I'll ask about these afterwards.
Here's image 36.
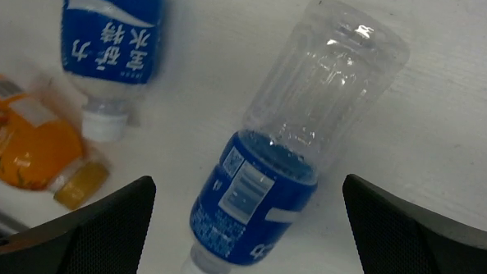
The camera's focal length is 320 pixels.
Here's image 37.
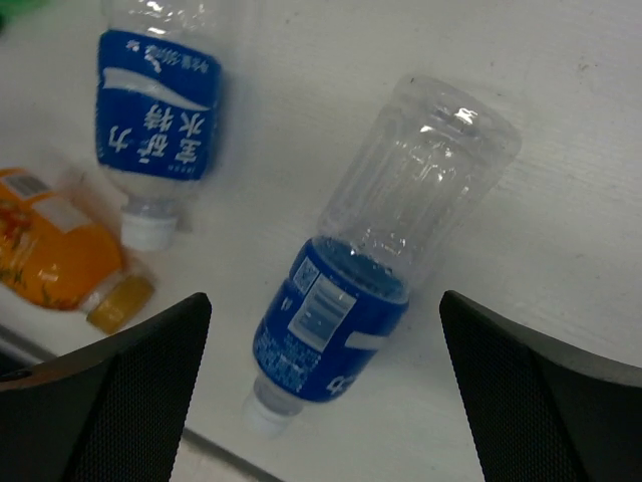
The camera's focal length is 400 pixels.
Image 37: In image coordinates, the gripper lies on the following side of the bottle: left.
